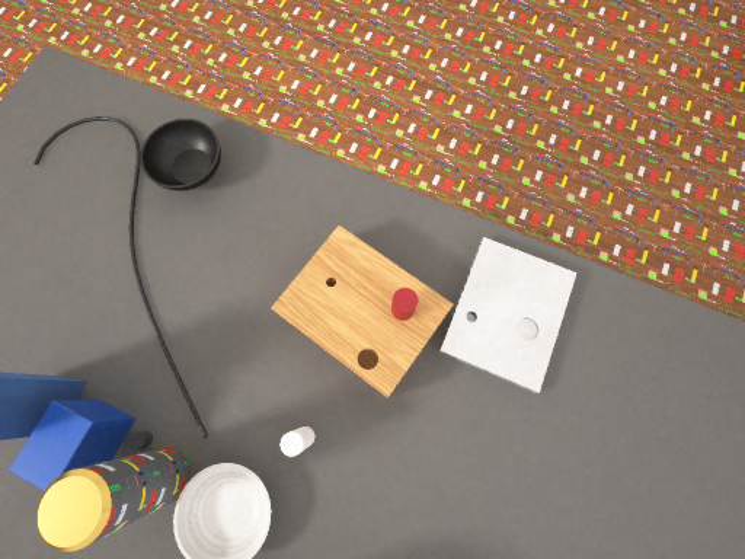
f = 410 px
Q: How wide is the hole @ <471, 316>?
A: 0.012 m
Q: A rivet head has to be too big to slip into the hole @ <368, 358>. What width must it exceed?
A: 0.021 m
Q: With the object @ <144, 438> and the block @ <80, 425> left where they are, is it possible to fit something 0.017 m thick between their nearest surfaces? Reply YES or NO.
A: NO
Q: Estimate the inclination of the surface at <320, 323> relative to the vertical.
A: 90°
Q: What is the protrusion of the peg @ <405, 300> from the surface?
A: 0.041 m
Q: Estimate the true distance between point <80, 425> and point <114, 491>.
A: 0.102 m
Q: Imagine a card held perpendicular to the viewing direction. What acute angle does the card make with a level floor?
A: 16°
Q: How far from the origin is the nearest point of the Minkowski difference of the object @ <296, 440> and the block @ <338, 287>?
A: 0.072 m
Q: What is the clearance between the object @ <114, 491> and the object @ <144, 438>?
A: 0.009 m
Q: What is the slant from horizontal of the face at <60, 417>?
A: 1°
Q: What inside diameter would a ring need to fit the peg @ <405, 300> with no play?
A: 0.024 m
